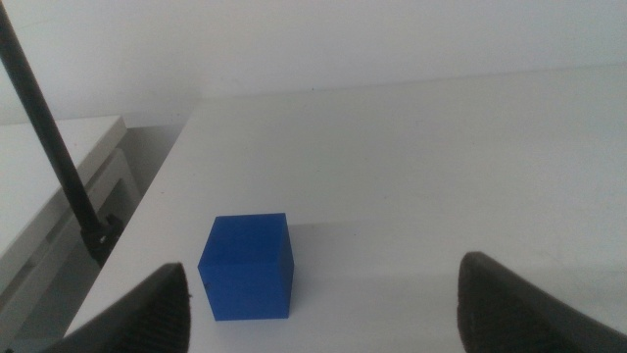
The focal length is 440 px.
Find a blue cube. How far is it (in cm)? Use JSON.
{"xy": [247, 260], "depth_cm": 25.3}
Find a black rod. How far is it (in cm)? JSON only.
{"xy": [14, 58], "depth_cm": 36.3}
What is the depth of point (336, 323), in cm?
27.7
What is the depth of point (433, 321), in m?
0.27
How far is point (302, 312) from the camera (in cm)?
28.7
